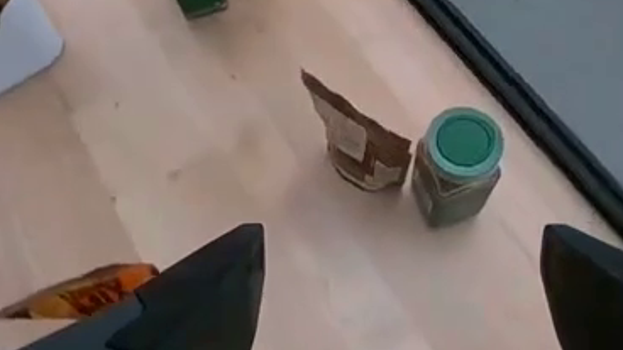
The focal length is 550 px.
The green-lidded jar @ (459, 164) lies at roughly 31.5cm from the camera.
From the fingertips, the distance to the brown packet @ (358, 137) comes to 24.8cm.
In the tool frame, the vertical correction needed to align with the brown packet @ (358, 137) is 6.3cm down.
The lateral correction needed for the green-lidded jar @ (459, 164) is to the right.
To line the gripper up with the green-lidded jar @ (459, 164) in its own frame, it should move 5.1cm right and 6.4cm down.
